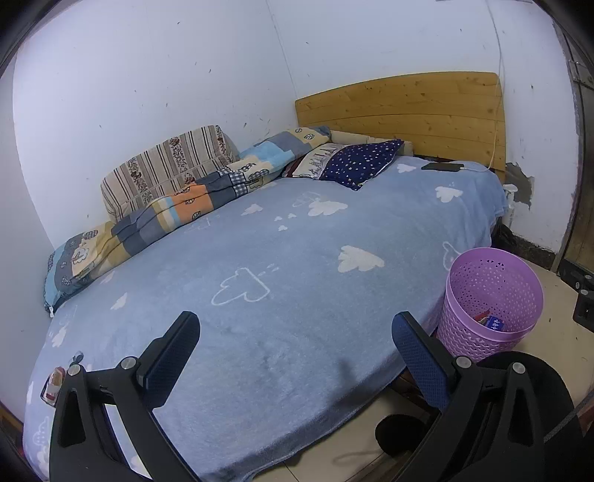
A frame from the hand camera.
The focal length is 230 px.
Between the surface at [434, 282] and the surface at [355, 402], the one closer to the camera is the surface at [355, 402].
From the viewpoint of this photo, the surface at [378, 276] is 15.4 in away.
The real-world distance between the surface at [262, 419] and the surface at [262, 238] is approximately 18.6 in.
